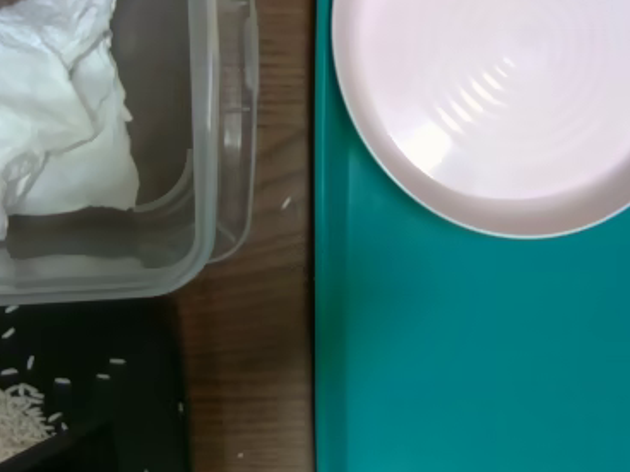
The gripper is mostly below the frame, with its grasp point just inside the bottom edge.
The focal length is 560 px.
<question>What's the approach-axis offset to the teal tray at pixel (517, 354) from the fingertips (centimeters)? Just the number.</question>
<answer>17.4</answer>
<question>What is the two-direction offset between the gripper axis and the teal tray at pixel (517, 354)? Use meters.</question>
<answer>right 0.070; down 0.108</answer>
